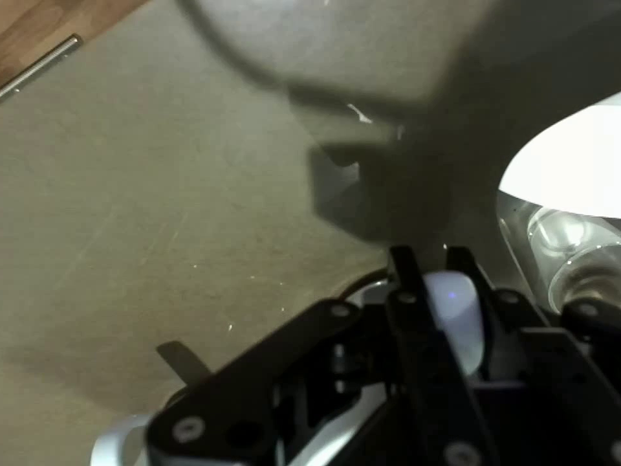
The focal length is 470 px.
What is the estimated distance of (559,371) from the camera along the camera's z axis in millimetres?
88

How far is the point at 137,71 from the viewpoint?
158 millimetres

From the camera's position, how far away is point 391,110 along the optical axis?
0.514 ft

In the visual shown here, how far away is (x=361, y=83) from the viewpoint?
0.500ft

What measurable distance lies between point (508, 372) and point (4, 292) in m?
0.21

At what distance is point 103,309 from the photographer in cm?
22.2

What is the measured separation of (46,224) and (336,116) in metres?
0.12

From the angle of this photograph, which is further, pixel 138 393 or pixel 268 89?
pixel 138 393

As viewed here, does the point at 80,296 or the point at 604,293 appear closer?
the point at 80,296

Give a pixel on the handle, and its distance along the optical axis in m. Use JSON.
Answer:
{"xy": [455, 305], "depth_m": 0.131}

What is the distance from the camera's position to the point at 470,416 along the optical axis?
0.07 meters

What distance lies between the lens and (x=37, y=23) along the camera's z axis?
106.0cm

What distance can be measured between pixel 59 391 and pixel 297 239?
6.54 inches

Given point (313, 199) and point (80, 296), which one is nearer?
point (313, 199)

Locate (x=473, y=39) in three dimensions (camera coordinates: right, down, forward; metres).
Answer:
(0.050, -0.059, 0.141)

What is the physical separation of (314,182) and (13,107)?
0.345 ft

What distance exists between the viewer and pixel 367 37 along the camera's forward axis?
0.473 feet

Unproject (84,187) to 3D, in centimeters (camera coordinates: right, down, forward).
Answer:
(-8.4, -1.7, 18.5)
